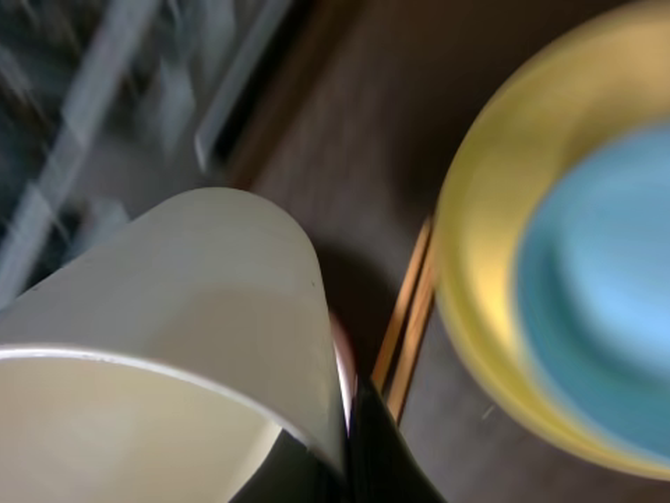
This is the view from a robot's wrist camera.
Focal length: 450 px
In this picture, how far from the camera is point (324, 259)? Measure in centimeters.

25 centimeters

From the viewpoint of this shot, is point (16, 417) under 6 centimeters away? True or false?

false

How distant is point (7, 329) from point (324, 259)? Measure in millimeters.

195 millimeters

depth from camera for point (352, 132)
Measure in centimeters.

24 centimeters

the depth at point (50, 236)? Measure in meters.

0.20 meters

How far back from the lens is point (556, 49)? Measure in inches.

8 inches

